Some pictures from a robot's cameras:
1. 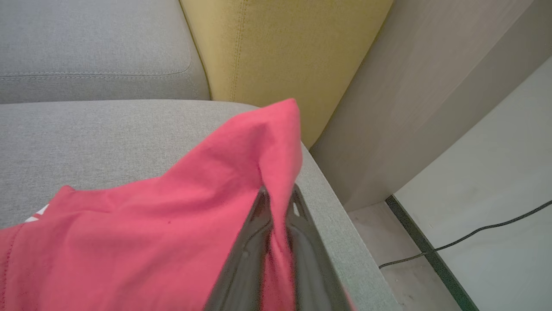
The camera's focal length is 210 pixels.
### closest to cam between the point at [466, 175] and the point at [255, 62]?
the point at [255, 62]

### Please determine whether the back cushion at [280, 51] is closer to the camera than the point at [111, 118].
no

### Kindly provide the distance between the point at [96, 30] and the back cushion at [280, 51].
14.4 inches

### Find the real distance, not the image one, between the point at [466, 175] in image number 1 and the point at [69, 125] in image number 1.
33.9 inches

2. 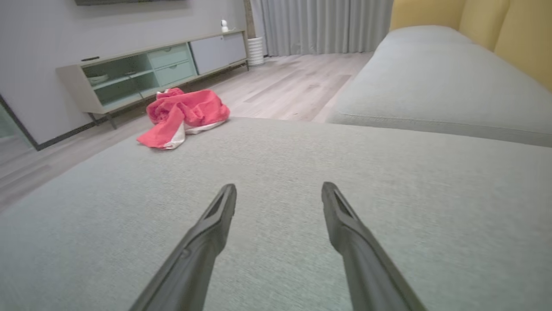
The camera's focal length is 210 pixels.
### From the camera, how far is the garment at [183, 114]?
16.9 inches

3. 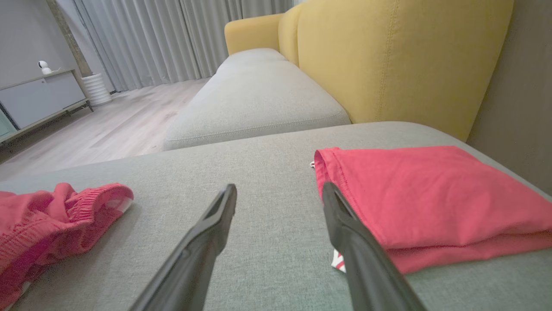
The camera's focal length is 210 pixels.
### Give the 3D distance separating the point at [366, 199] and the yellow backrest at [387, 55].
16.4 inches

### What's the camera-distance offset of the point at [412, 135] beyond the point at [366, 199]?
6.4 inches

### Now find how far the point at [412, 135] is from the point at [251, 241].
13.2 inches

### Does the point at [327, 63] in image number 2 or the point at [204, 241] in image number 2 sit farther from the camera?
the point at [327, 63] in image number 2

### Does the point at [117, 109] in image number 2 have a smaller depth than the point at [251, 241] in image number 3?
no

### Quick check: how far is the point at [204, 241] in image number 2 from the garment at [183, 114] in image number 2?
16.3 inches

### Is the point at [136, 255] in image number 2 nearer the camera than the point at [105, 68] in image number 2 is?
yes

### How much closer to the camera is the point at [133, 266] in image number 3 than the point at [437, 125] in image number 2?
10.3 inches

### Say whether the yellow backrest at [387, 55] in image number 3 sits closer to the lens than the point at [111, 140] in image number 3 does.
yes

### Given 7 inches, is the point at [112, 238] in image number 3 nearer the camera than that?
no

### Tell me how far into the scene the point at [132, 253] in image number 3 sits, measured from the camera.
8.2 inches

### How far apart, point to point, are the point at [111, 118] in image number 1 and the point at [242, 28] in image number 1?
9.3 inches

